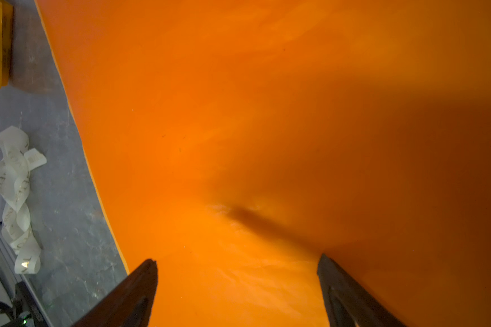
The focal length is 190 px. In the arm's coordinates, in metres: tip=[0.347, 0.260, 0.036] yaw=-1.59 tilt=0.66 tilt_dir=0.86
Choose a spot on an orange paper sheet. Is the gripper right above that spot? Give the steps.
Orange paper sheet: at (288, 130)
Where the gripper would land: (255, 248)
Offset right in the picture: about 0.020 m
Offset up in the picture: about 0.065 m
Picture right, in the arm's axes = (cos(yaw), sin(yaw)) = (cos(-1.59), sin(-1.59)) = (-0.019, -1.000)
Picture up, in the arm's axes = (-sin(yaw), cos(yaw)) = (1.000, -0.019)
Move = offset right * picture right + offset up * picture up = 0.020 * (-0.019, -1.000) + 0.065 * (1.000, -0.019) = (0.065, -0.021) m
New position = tip + move = (0.347, 0.260) + (0.065, -0.021) = (0.412, 0.239) m
Length of the move = sqrt(0.065^2 + (-0.021)^2) = 0.068 m
Lined up (within 0.02 m)? 0.068 >= 0.02, so no
